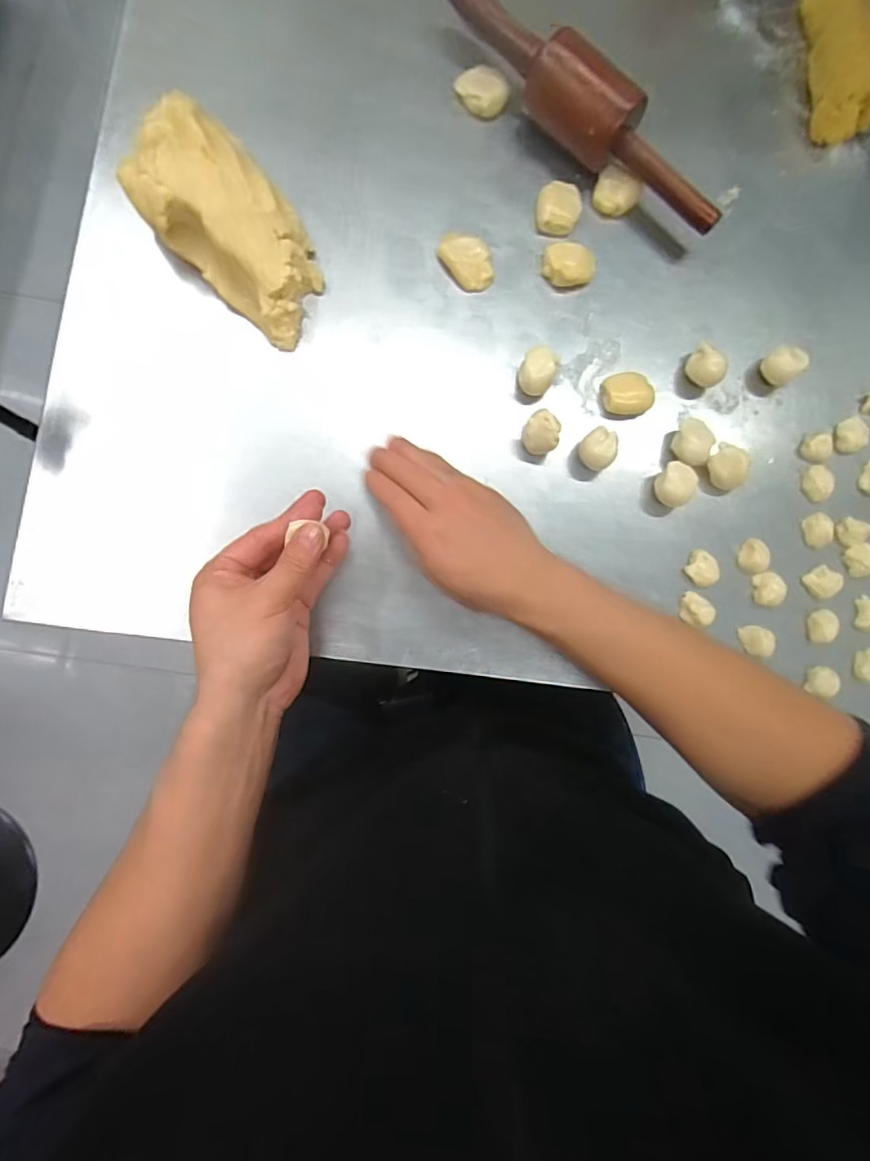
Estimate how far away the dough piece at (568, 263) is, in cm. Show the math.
Edges: (540, 265), (595, 265)
Actual span ≈ 4.9 cm
Apparent span = 595 − 540 = 55 px
Focal length ≈ 540 px
Depth = focal length × actual span ÷ apparent span = 540 × 4.9 ÷ 55 = 48.1 cm
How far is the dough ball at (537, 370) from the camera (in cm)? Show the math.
Edges: (535, 347), (535, 400)
Actual span ≈ 4.5 cm
Apparent span = 400 − 347 = 53 px
Depth = focal length × actual span ÷ apparent span = 540 × 4.5 ÷ 53 = 45.8 cm
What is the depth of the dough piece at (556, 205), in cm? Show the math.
Edges: (558, 180), (558, 238)
Actual span ≈ 5.1 cm
Apparent span = 238 − 180 = 58 px
Depth = focal length × actual span ÷ apparent span = 540 × 5.1 ÷ 58 = 47.5 cm
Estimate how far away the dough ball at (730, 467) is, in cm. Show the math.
Edges: (725, 442), (725, 493)
Actual span ≈ 4.4 cm
Apparent span = 493 − 442 = 51 px
Depth = focal length × actual span ÷ apparent span = 540 × 4.4 ÷ 51 = 46.6 cm
